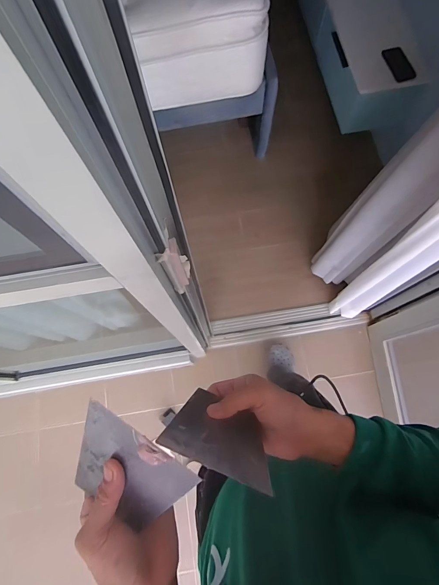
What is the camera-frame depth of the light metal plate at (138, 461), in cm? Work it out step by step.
Opposite edges: (88, 402), (199, 483)
Real size across the view ≈ 11.6 cm
Size in pixels = √((199 - 88)² + (483 - 402)²) = 137 px
Focal length ≈ 330 px
Depth = focal length × real size / size in pixels = 330 × 11.6 / 137 = 27.9 cm
